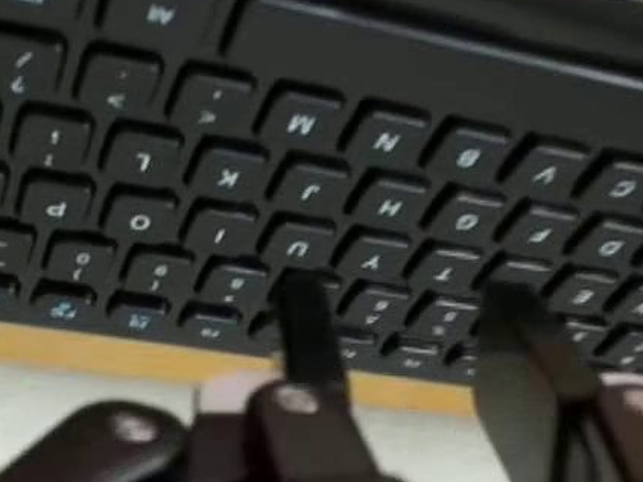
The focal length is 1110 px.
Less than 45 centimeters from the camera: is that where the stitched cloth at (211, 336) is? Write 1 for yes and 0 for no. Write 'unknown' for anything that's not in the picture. unknown
